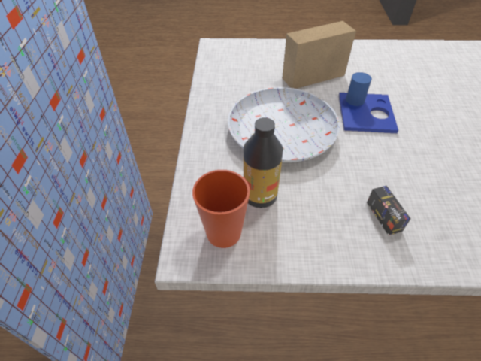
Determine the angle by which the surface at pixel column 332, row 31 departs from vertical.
89°
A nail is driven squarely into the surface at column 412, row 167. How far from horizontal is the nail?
90°
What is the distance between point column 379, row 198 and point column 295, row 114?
28 cm
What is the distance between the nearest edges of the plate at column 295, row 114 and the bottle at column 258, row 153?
4 cm
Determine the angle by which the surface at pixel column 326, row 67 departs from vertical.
0°
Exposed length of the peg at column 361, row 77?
6 cm
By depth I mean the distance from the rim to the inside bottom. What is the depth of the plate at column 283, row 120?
2 cm
